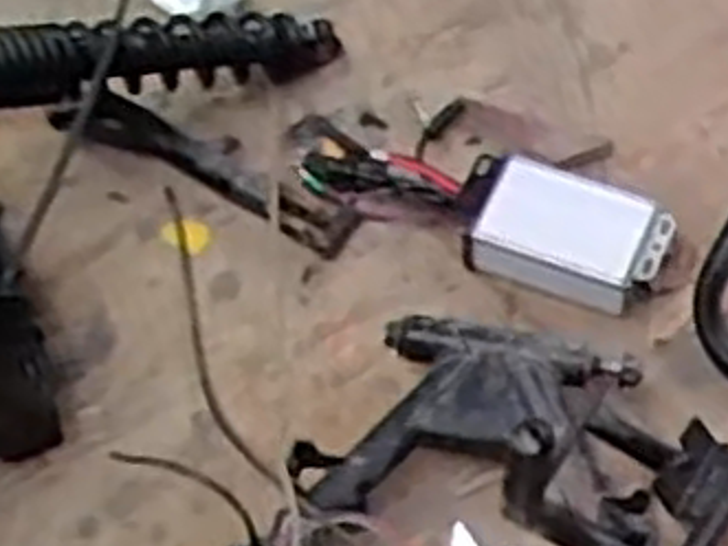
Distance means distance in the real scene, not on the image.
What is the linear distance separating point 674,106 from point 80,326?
0.410m

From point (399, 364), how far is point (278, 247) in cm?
12.5

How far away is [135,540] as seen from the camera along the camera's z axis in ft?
2.682

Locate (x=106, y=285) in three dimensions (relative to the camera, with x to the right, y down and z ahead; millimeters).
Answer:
(-162, 8, 937)

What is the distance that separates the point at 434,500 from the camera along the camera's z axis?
822 mm

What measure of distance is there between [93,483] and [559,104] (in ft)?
1.276

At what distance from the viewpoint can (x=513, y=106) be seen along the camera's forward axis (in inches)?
38.02

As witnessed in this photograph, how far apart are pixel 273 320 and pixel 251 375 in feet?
0.137

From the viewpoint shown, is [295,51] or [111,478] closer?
[111,478]

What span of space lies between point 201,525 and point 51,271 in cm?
21.9

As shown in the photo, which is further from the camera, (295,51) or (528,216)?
(295,51)

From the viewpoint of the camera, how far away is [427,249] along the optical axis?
0.913m

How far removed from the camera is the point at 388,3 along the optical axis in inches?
40.51

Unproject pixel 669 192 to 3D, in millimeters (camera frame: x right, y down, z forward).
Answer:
(193, -51, 907)

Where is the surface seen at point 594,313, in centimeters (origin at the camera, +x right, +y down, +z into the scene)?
(14.0, 2.4, 86.8)

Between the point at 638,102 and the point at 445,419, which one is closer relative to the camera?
the point at 445,419

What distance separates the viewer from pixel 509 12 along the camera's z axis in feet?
3.370

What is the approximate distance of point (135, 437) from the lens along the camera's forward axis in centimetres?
85.1

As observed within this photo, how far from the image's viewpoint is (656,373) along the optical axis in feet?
2.773

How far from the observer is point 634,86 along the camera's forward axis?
97.4 cm

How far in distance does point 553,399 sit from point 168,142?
31.8 cm
